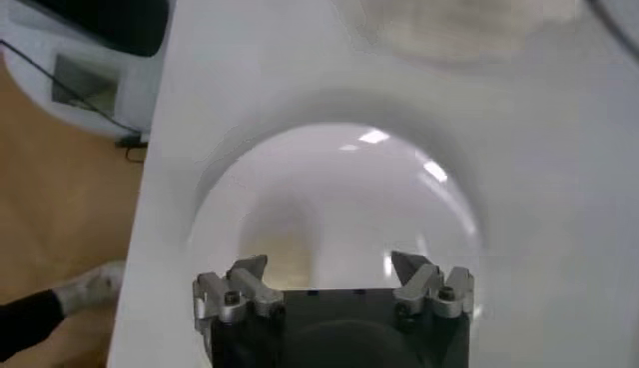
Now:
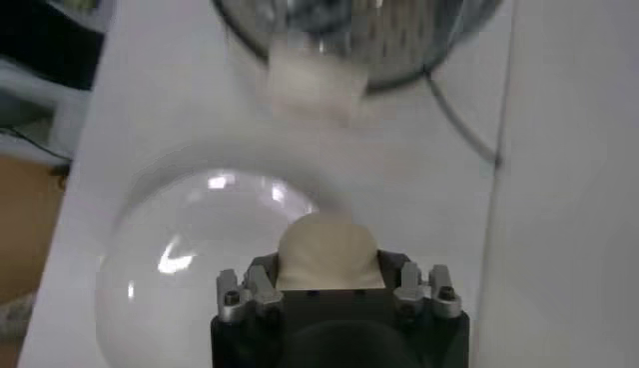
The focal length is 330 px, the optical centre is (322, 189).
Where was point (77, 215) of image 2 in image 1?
[161, 181]
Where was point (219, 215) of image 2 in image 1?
[321, 179]
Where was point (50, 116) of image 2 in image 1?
[115, 87]
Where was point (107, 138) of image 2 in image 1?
[188, 89]
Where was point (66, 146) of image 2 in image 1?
[130, 117]
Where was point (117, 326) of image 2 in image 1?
hidden
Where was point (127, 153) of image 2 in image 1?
[211, 106]
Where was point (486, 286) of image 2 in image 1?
out of view
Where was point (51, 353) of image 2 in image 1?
[145, 334]
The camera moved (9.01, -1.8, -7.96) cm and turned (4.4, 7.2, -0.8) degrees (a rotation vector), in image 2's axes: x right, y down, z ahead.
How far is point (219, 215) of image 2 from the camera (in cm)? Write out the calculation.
Same point in image 1: (321, 179)
Lens distortion: small
With the camera's turn undone = (321, 179) rotated by (-4.4, -7.2, 0.8) degrees = (279, 204)
Parallax in x = 279 - 219 = 60 px
Pixels from centre = 279 - 322 = -43 px
Depth = (focal length * move right - pixels from centre * move ahead) / parallax = (330 * 9.01 - (-43) * (-7.96)) / 60 = (2973.3 - 342.28) / 60 = 2631.02 / 60 = 43.9 cm
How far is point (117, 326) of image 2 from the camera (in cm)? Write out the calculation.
Same point in image 1: hidden, so can't triangulate
Depth ≈ 39.6 cm
